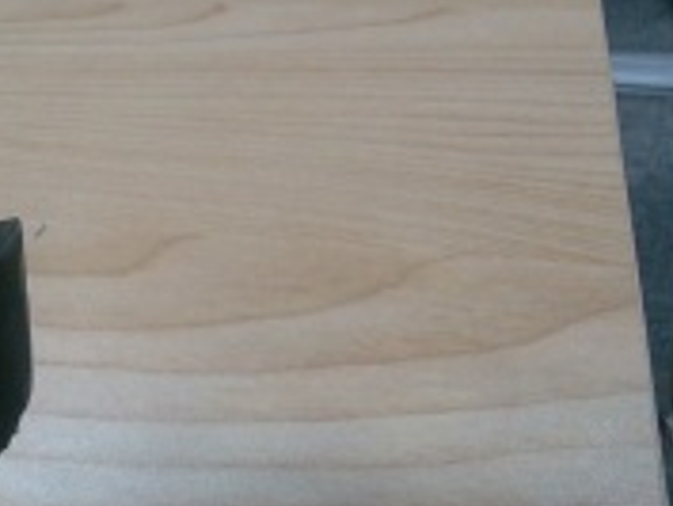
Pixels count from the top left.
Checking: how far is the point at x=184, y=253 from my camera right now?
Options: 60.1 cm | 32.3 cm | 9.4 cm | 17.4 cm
17.4 cm

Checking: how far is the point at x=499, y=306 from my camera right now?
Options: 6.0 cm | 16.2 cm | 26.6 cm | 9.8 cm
16.2 cm

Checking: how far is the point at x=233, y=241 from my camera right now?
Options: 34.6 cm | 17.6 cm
17.6 cm

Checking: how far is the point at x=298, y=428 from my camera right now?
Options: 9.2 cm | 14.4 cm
14.4 cm

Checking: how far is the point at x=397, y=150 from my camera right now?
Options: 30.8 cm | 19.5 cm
19.5 cm

